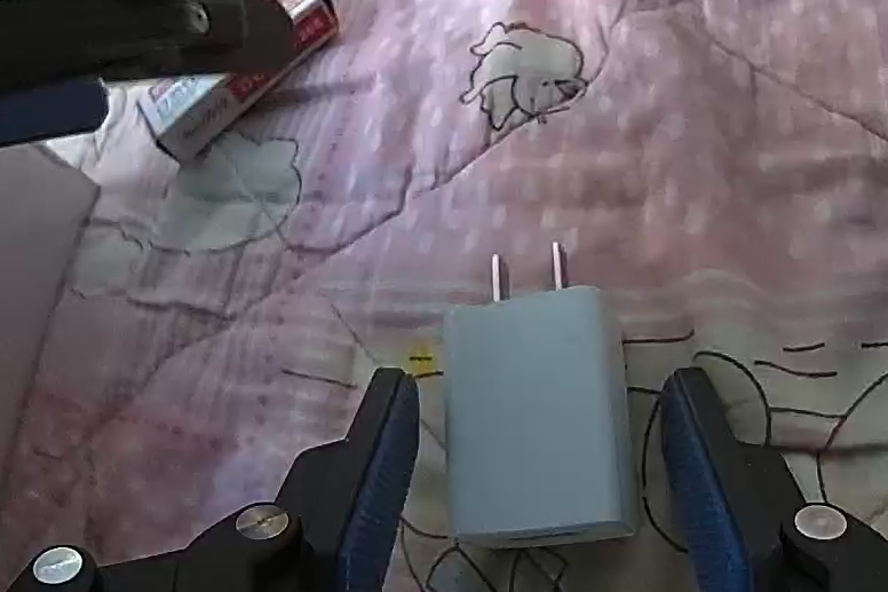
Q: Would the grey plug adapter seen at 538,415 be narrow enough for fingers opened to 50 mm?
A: yep
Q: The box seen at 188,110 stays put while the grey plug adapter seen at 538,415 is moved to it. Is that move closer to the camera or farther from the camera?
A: farther
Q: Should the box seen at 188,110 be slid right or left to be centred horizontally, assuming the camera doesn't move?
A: right
